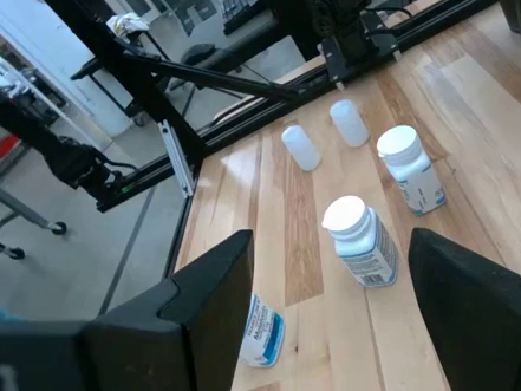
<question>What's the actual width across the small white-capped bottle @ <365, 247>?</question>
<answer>4.7 cm</answer>
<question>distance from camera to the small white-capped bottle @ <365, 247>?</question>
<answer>32.9 cm</answer>
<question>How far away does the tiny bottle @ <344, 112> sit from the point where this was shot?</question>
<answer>50.6 cm</answer>
